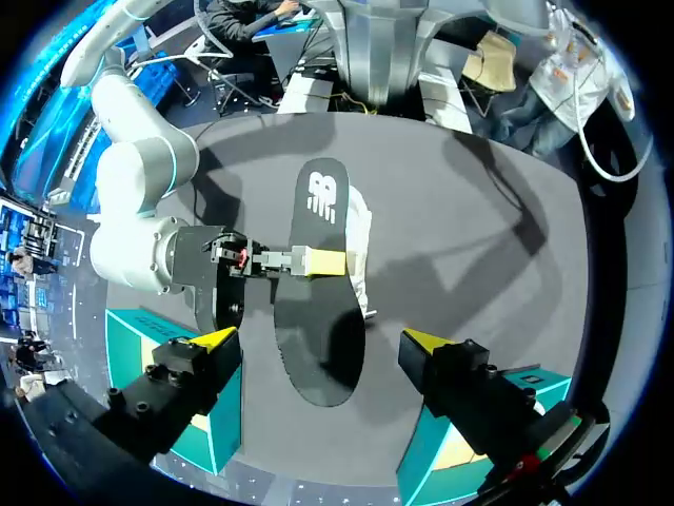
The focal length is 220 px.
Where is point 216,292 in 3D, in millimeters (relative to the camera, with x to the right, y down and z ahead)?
(-105, 37, 186)

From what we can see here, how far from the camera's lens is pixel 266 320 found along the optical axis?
1.421ft

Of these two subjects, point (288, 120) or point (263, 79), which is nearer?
point (288, 120)

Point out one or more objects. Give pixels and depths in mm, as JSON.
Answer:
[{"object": "insole", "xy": [318, 285], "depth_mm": 209}, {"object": "shoe", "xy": [359, 238], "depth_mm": 353}]

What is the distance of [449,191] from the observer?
0.442m

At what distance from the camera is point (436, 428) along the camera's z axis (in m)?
0.272

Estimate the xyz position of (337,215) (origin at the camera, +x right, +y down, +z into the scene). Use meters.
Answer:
(0.008, -0.037, 0.225)

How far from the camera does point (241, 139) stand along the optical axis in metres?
0.523

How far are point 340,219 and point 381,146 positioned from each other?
1.159 feet

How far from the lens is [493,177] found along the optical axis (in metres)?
0.435

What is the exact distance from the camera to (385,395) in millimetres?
382

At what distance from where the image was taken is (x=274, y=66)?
1045mm

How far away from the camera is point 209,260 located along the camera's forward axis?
0.624 ft

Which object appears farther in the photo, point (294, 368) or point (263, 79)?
point (263, 79)

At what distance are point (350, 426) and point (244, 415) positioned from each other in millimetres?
245

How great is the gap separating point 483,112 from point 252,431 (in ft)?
7.939

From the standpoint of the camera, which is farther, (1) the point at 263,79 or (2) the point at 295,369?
(1) the point at 263,79

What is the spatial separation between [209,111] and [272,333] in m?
2.149
